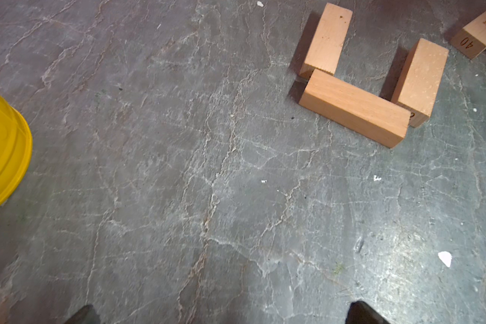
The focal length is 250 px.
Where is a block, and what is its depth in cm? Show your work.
Position in the image: (358, 110)
Edge pixels: (307, 86), (406, 132)
Apparent span = √((406 − 307)² + (132 − 86)²) = 109 px
True span ≈ 7.6 cm
Depth = focal length × true span / apparent span = 250 × 7.6 / 109 = 17.4 cm
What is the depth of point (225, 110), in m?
0.20
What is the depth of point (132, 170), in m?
0.17
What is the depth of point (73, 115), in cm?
18.7
